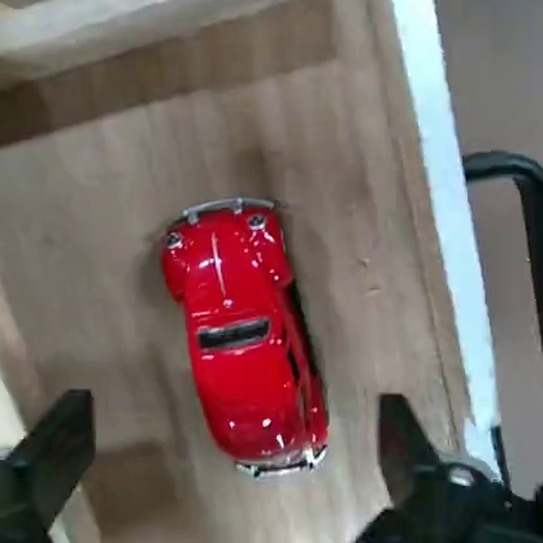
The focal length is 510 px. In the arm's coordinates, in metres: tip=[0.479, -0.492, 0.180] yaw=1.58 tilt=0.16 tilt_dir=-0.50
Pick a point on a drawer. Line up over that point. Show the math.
Drawer: pixel (417, 140)
Where the gripper would land: (249, 357)
Offset right in the picture: about 0.049 m
Offset up in the picture: about 0.080 m
Picture right, in the arm's axes = (cos(yaw), sin(yaw)) = (cos(1.58), sin(1.58)) = (-0.009, 1.000)
Picture up, in the arm's axes = (-sin(yaw), cos(yaw)) = (-1.000, -0.009)
Move = offset right * picture right + offset up * picture up = 0.049 * (-0.009, 1.000) + 0.080 * (-1.000, -0.009) = (-0.080, 0.048) m
Target = tip + move = (0.479, -0.492) + (-0.080, 0.048) = (0.399, -0.444) m
Distance to move = sqrt((-0.080)^2 + 0.048^2) = 0.093 m
Lined up already (within 0.02 m)? 0.093 >= 0.02, so no
